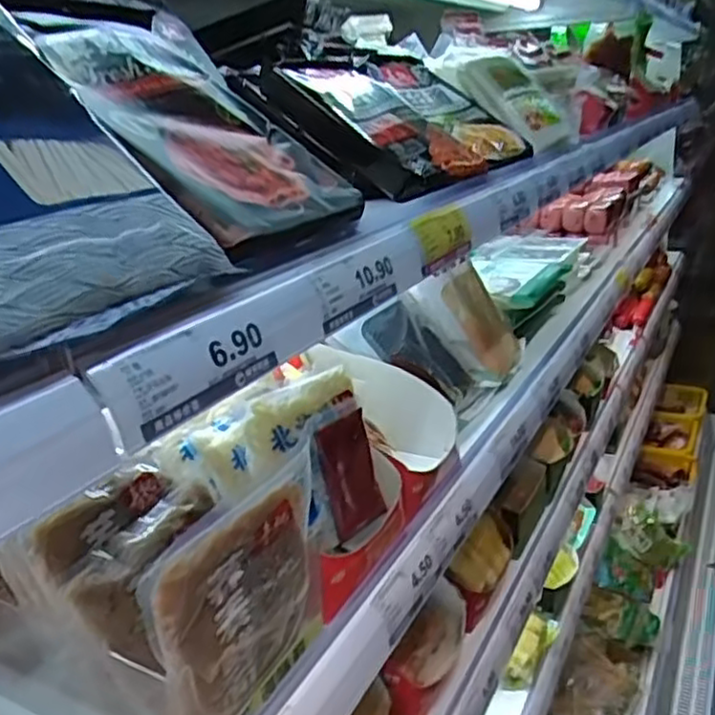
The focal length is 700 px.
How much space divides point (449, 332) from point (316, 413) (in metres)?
0.335

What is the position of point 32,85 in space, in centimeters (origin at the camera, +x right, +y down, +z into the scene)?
(-14.0, -11.8, 30.4)

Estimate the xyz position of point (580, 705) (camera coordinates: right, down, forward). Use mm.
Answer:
(395, 617, 1244)

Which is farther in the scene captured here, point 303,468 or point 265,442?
point 265,442

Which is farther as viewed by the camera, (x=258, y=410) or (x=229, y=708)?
(x=258, y=410)

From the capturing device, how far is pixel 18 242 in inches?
9.63

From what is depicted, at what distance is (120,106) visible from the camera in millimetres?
378

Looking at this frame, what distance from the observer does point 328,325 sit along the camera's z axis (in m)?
0.388

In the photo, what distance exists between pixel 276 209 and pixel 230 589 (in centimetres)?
20.0

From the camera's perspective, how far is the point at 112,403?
26.5cm

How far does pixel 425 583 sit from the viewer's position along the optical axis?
0.547m

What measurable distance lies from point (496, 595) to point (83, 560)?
0.591 m

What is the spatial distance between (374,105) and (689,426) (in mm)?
1961

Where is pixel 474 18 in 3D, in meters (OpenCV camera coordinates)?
(0.195, -0.566, 1.172)

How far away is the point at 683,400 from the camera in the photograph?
2339 millimetres

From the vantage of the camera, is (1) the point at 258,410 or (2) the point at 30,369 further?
(1) the point at 258,410

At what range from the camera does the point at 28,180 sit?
265 mm

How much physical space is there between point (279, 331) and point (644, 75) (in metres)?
1.511

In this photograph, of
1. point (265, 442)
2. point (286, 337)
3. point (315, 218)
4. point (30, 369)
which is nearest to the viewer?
point (30, 369)

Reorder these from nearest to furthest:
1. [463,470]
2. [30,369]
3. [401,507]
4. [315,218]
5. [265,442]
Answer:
[30,369]
[315,218]
[265,442]
[401,507]
[463,470]

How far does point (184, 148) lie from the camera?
1.242 feet

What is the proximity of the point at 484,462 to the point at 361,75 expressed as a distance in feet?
1.277

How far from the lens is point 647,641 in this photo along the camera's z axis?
1442 millimetres
